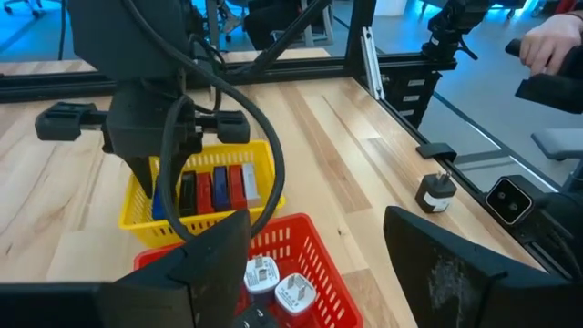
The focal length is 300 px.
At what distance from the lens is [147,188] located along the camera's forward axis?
307 mm

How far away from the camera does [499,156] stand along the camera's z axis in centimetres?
188.4

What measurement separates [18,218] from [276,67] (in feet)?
1.654

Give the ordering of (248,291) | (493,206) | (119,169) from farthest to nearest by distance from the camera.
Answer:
(119,169) → (493,206) → (248,291)

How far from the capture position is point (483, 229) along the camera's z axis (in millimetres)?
352

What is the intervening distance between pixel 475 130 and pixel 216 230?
2438 mm

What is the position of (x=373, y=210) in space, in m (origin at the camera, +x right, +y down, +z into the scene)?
(0.100, 0.055, 0.367)

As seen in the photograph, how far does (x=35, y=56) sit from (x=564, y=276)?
12.025 ft

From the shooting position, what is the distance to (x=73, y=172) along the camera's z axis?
0.390m

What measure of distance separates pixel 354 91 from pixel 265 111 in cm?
20.5

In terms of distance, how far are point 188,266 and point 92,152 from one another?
0.451 metres

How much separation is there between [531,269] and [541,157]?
7.909 feet

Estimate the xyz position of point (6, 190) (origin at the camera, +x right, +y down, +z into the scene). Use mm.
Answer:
(-353, 30, 359)

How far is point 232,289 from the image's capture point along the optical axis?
8.3cm

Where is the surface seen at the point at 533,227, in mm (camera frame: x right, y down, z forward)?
(270, 68, 328)

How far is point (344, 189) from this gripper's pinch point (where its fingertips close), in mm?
290

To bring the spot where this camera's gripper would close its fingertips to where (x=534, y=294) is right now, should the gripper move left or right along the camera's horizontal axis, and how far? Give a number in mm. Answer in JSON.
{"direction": "right", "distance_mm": 29}

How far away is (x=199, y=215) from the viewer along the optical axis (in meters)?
0.305

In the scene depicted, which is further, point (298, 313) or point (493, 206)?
point (493, 206)

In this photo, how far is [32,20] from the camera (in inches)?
133.81

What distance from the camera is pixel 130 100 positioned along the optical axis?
0.222 meters

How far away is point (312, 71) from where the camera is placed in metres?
0.646

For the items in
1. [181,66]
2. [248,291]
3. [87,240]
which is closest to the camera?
[181,66]

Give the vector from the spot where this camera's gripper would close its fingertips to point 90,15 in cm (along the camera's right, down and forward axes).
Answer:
(-12.2, -10.3, 5.1)

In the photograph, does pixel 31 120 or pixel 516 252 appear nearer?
pixel 516 252

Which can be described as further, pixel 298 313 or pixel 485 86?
pixel 485 86

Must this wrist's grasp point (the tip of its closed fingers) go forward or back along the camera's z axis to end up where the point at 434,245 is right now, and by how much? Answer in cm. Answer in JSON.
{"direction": "back", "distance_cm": 3.5}
